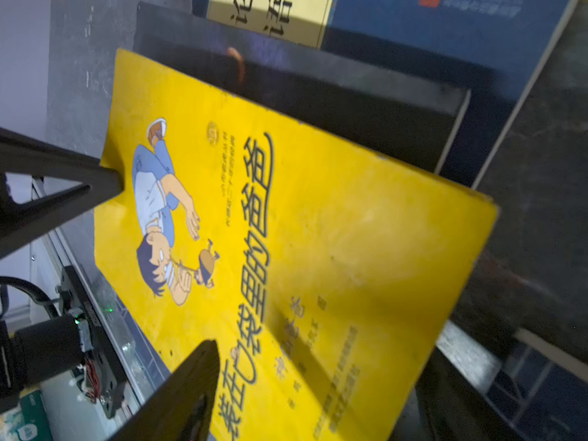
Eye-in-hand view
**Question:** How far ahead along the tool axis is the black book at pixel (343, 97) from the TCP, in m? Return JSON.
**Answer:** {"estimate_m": 0.041}

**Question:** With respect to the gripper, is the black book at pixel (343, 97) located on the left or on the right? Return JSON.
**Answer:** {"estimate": "right"}

